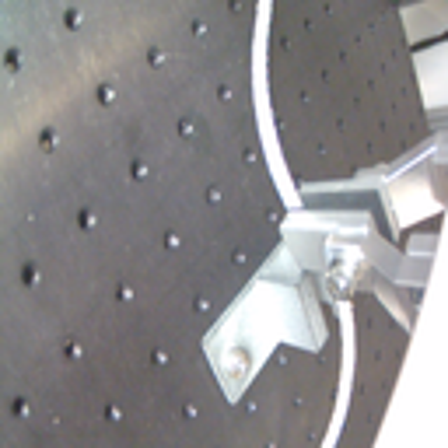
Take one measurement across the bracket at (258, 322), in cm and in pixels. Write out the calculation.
True size ~ 4.9 cm
Opposite edges: (207, 354), (314, 288)
Size in pixels = sqrt((314 - 207)**2 + (354 - 288)**2) = 126 px
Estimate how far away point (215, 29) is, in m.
0.153
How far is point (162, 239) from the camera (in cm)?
13.9
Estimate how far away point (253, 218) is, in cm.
16.6
